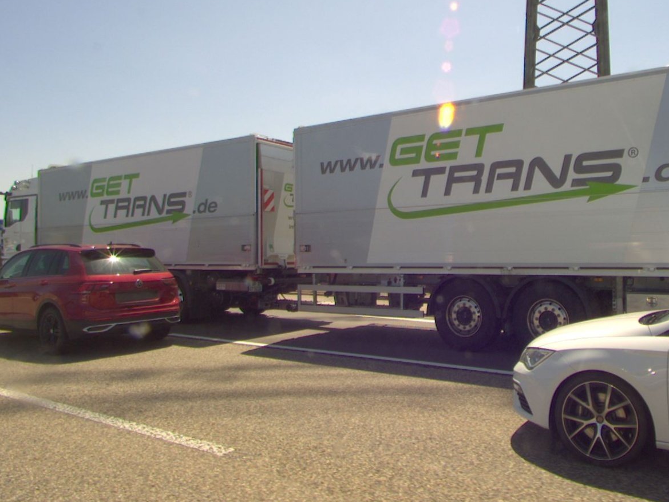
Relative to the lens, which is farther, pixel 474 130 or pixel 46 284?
pixel 46 284

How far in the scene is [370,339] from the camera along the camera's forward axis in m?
9.76

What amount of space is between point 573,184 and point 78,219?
40.0 feet

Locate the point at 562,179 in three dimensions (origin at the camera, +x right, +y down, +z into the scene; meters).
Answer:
(3.05, -0.93, 7.16)

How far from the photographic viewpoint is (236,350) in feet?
29.6

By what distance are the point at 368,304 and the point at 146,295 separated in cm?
388

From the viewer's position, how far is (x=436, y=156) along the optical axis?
8.42 metres

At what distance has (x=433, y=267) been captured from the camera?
333 inches

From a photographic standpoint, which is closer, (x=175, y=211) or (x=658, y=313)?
(x=658, y=313)

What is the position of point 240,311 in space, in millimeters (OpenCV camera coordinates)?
(-2334, 1486, 14973)

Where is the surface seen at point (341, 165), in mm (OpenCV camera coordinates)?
(152, -1409, 9665)

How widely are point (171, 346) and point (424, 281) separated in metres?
4.24

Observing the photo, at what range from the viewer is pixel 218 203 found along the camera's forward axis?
1180 cm

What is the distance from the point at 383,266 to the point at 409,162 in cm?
165

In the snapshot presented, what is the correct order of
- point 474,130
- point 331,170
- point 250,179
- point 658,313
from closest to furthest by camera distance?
point 658,313 < point 474,130 < point 331,170 < point 250,179

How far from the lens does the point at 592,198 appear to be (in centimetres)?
692

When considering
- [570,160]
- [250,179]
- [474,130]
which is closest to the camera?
[570,160]

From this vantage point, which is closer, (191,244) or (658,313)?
(658,313)

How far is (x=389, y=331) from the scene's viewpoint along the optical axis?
10704 mm

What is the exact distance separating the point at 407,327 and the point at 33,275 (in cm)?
651

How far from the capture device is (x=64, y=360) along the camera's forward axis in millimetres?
8611

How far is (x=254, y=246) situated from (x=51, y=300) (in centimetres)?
343

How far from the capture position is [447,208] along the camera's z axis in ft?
27.3
